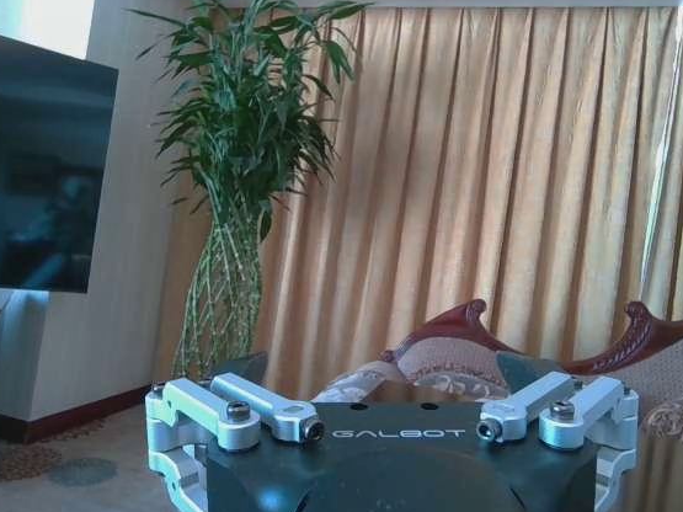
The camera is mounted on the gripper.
Operator: Under 3.8 m from the camera, the point at [314, 26]?
Robot: Yes
Operator: What's the camera depth reading for the point at [262, 81]?
Robot: ~1.9 m
Operator: How much extra depth does the point at [496, 243] have over the point at [107, 69]?
Robot: ~0.3 m
Operator: How far apart, point to point, are the point at [38, 396] and the point at [314, 26]?
Robot: ~2.0 m
Operator: The point at [298, 24] is how far from the camera?
Robot: ~2.1 m
Operator: How far does the camera sit from the point at [585, 357]?
Robot: ~2.2 m
